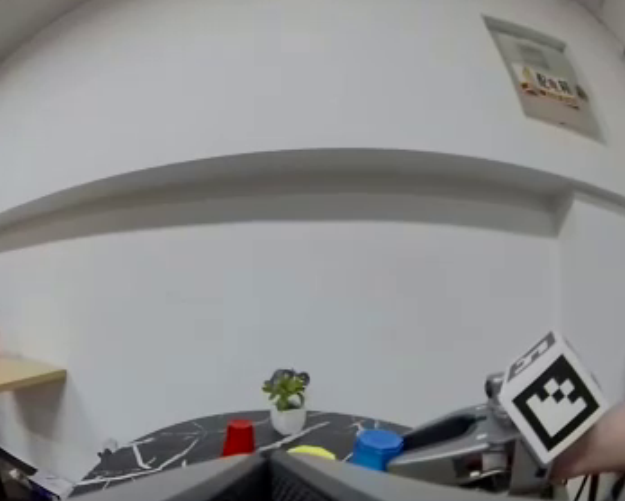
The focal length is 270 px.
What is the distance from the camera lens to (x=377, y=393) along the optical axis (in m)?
0.770

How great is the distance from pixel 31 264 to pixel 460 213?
1883 mm

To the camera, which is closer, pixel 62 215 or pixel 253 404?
pixel 253 404

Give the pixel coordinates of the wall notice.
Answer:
(550, 78)

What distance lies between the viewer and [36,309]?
0.882m

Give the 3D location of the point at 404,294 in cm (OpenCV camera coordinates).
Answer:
(28.9, 12.9, 84.4)

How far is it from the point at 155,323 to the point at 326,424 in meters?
0.687

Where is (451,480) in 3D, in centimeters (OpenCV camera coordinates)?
(12.7, 17.9, 16.8)

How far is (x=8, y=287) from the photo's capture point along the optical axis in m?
0.922

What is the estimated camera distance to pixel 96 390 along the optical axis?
0.784m

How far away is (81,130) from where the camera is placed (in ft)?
2.941

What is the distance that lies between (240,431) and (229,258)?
0.597 meters

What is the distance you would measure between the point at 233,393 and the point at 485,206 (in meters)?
1.066

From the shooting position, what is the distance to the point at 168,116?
860 mm

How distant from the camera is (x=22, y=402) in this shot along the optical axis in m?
0.761

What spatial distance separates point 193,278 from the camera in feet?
2.886
